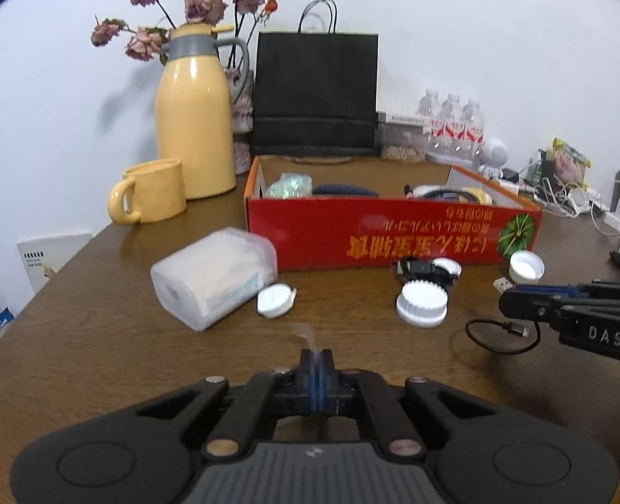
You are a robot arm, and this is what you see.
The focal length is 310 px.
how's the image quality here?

it's evenly lit but a bit soft and grainy.

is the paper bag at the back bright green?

no, it's black

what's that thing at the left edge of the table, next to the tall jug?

it's a yellow mug with a handle.

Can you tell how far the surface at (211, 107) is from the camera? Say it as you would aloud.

Four hundred fifty-four millimetres.

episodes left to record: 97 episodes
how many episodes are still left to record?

97 episodes

